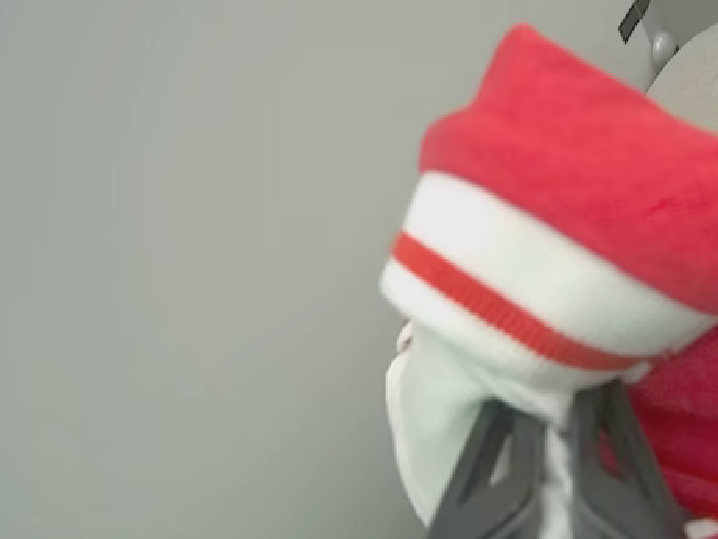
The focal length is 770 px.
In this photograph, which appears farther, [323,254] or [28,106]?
[323,254]

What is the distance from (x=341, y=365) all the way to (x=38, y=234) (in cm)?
22.2

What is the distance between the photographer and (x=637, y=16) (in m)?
0.677

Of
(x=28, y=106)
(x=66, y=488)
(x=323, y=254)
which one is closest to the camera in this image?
(x=28, y=106)

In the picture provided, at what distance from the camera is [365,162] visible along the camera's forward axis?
531mm

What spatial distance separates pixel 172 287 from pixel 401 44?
0.215m

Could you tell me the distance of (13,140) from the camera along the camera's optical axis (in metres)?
0.403

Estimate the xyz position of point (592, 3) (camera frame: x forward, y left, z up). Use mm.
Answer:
(626, -194, 223)

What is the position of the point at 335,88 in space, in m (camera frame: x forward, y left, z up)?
(0.500, 0.012, 0.113)

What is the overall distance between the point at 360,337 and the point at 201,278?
0.437ft

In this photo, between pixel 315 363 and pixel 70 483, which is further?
pixel 315 363

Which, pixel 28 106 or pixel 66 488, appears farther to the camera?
pixel 66 488

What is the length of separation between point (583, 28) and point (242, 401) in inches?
16.06

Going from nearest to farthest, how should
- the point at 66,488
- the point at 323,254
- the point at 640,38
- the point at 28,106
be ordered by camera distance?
the point at 28,106, the point at 66,488, the point at 323,254, the point at 640,38

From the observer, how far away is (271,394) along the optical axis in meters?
0.535

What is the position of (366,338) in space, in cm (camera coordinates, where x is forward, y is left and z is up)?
(57.1, -0.7, -5.2)

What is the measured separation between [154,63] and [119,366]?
169 millimetres

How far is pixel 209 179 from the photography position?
1.535 ft

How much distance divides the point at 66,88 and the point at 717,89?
1.406ft

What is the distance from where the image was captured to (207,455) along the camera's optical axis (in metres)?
0.518

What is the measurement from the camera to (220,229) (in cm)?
48.1

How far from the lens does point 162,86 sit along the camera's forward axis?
43.7 cm

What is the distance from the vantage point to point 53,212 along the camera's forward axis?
16.63 inches
